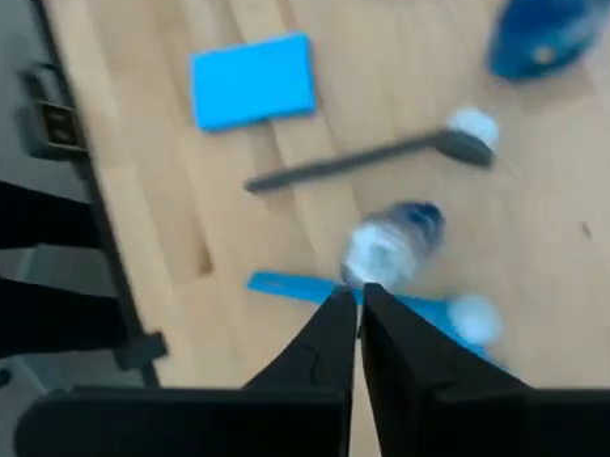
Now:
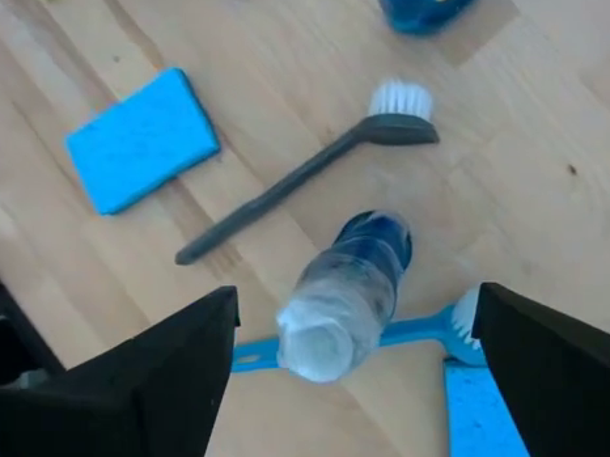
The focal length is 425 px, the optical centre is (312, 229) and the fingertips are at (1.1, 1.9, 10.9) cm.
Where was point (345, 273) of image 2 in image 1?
[401, 224]
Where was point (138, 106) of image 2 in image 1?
[260, 54]
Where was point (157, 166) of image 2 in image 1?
[260, 106]
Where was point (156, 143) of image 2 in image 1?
[265, 88]
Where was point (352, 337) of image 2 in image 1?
[399, 263]
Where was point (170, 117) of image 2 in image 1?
[285, 72]
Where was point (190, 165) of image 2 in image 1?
[286, 114]
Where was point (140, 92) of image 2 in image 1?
[267, 43]
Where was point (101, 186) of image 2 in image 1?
[208, 105]
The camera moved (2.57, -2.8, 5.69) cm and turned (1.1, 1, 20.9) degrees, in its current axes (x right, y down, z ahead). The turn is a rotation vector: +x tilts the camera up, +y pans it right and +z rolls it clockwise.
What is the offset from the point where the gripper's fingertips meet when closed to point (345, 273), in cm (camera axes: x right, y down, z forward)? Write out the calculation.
Match in image 1: (401, 224)
Lens distortion: small
With the camera's turn undone = (401, 224) rotated by (-1.1, -1, -20.9) degrees = (387, 202)
Shift in y = 202 - 273 = -71 px
Pixels from centre = 202 - 229 = -27 px
Depth = (focal length × move down - pixels from centre × move ahead) / shift = (425 × (-2.8) - (-27) × 5.69) / (-71) = (-1190 - (-153.63)) / (-71) = -1036.37 / (-71) = 14.6 cm
Right of the camera = (x - centre x) × depth / focal length = (345 - 312) × 14.6 / 425 = 1.1 cm
Down from the camera = (y - centre y) × depth / focal length = (273 - 229) × 14.6 / 425 = 1.5 cm
Offset = (right, down, depth) - fingertips = (1.1, 1.5, 14.6) - (1.1, 1.9, 10.9) = (0.0, -0.4, 3.7) cm
Between the fingers? no
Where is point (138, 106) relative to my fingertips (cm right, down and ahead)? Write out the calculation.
Match in image 1: (260, 54)
Lens distortion: small
With the camera's turn undone = (260, 54) rotated by (-1.1, -1, -20.9) degrees = (196, 94)
Shift in x = 196 - 138 = 58 px
Pixels from centre = 196 - 312 = -116 px
Depth = (focal length × move right - pixels from centre × move ahead) / shift = (425 × 2.57 - (-116) × 5.69) / 58 = (1092.25 - (-660.04)) / 58 = 1752.29 / 58 = 30.2 cm
Right of the camera = (x - centre x) × depth / focal length = (138 - 312) × 30.2 / 425 = -12.4 cm
Down from the camera = (y - centre y) × depth / focal length = (106 - 229) × 30.2 / 425 = -8.7 cm
Offset = (right, down, depth) - fingertips = (-12.4, -8.7, 30.2) - (1.1, 1.9, 10.9) = (-13.5, -10.6, 19.3) cm
Between the fingers? no
